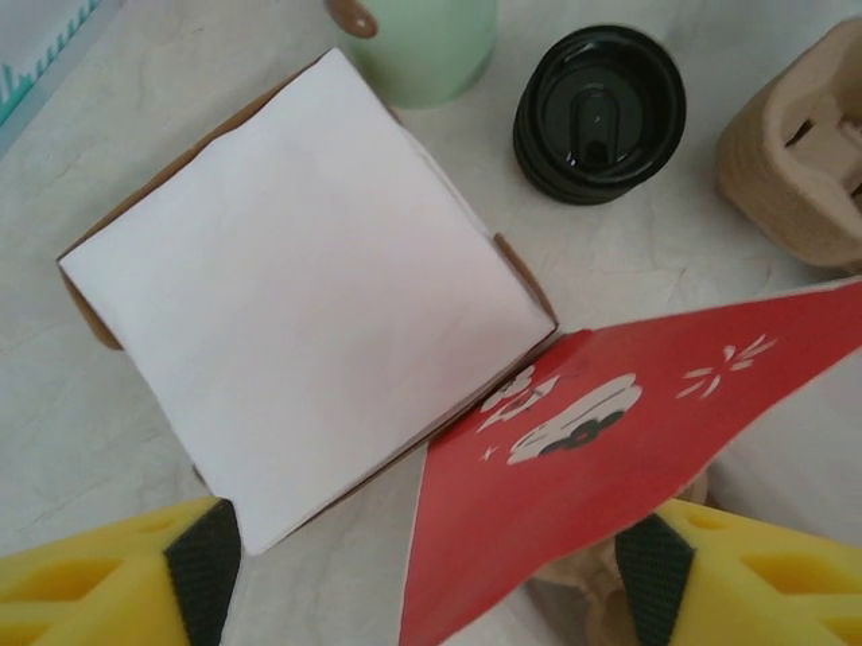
Question: how far is the brown cup carrier seen at (x=803, y=117) away from the gripper tips
Answer: 12.4 inches

